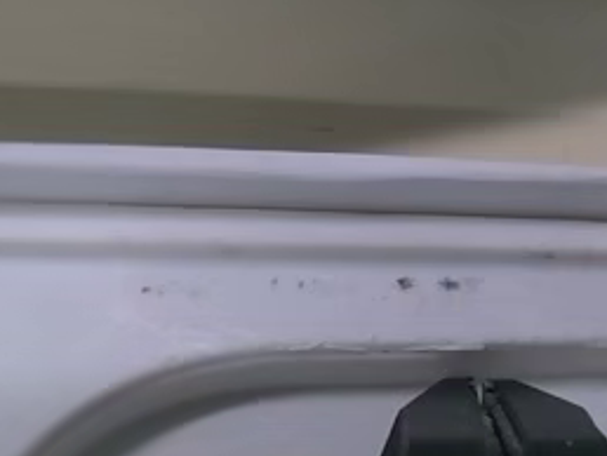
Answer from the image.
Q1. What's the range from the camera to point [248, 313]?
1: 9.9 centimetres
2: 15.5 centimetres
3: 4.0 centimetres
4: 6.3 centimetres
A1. 1

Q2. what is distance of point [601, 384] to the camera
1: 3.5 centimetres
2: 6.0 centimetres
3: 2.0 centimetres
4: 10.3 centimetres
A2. 4

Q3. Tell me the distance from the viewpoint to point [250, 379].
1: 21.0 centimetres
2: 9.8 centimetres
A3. 2

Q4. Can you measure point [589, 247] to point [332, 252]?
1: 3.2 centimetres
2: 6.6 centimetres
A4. 1

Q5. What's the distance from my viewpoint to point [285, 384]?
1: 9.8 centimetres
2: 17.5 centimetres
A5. 1

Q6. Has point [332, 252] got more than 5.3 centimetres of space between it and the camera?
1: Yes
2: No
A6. 1

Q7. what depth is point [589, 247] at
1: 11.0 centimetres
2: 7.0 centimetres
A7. 1

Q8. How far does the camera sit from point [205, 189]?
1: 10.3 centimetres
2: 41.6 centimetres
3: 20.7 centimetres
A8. 1

